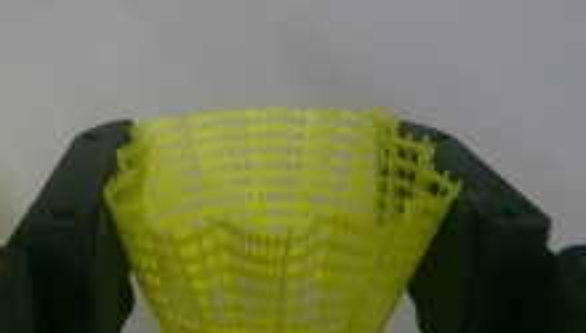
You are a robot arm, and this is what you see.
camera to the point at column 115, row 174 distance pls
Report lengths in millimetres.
That's 84 millimetres.
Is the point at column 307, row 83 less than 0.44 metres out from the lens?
yes
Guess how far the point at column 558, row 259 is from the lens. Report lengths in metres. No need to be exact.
That's 0.07 metres.
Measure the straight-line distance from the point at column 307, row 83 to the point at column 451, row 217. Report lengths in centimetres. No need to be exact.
Just about 11 centimetres.
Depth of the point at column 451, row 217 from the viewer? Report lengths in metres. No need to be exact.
It's roughly 0.09 metres from the lens.
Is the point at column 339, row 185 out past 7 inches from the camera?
no
